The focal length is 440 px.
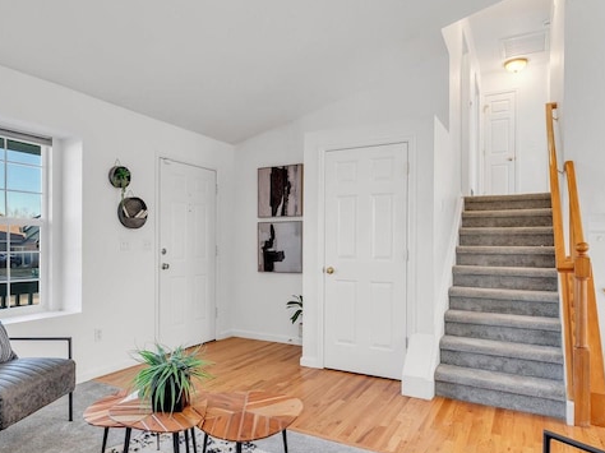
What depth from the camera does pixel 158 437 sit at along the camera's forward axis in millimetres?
2408

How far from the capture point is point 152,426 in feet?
5.35

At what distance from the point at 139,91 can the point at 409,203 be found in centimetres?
249

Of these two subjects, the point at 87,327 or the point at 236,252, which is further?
the point at 236,252

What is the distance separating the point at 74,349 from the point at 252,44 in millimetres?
2824

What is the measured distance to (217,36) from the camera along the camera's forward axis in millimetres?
3237

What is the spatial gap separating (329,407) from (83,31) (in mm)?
3059

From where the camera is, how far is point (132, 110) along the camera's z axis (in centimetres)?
397

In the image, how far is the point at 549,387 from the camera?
3153 mm

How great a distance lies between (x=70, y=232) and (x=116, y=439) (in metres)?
1.85

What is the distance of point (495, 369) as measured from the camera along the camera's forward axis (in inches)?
137

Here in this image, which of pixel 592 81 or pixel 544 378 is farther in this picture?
pixel 592 81

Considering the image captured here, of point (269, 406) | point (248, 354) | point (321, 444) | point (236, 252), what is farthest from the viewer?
point (236, 252)

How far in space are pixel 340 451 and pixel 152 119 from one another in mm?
3362

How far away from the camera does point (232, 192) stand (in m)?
5.34

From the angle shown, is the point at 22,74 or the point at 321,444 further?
the point at 22,74

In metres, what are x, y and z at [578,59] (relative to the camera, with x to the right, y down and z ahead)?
(2.53, -1.54, 4.34)

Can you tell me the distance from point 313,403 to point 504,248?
2.49 metres

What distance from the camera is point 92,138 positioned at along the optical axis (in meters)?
3.61

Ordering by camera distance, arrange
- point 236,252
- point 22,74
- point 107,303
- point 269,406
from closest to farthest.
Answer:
1. point 269,406
2. point 22,74
3. point 107,303
4. point 236,252

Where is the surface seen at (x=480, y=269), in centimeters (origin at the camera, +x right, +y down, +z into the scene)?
(164, 41, 421)

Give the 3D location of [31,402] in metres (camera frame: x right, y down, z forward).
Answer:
(-1.48, 0.96, 2.24)

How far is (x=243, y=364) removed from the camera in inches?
162
